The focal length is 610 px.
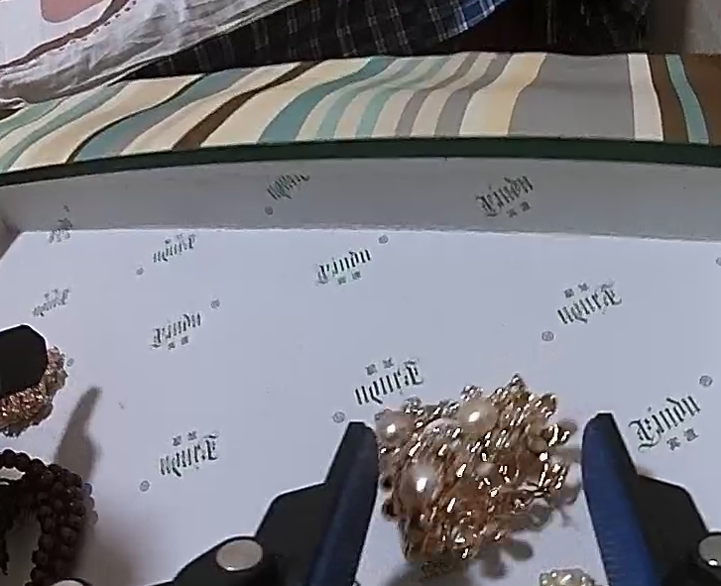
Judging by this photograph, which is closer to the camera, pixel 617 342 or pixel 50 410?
pixel 617 342

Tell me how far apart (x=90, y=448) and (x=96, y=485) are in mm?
14

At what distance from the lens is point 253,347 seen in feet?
0.598

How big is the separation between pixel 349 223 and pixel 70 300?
0.117 m

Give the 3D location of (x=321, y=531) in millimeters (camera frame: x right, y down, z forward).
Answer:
(-7, 34, 84)

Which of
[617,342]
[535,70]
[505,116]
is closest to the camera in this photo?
[617,342]

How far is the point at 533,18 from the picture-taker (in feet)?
2.255

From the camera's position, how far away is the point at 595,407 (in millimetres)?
140

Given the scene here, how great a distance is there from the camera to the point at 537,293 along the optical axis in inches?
6.63

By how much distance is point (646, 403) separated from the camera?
0.136m

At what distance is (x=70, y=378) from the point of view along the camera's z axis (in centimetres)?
19.4

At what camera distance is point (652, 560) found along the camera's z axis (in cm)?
6.7

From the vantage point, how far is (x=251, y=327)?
7.40 inches

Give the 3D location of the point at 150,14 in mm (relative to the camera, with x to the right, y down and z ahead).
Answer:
(-222, -273, 540)

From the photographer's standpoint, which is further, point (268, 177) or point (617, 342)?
point (268, 177)

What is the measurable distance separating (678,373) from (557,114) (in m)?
0.119

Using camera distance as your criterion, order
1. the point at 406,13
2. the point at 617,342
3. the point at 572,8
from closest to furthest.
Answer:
the point at 617,342 → the point at 406,13 → the point at 572,8

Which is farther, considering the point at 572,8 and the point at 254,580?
the point at 572,8

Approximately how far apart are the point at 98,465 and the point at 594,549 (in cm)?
13.9

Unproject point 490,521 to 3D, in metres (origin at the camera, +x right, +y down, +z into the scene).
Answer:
(0.026, 0.049, 0.121)

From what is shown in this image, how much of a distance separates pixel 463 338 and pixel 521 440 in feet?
0.136

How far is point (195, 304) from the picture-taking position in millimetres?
202

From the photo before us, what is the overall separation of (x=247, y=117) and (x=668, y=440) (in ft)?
0.741
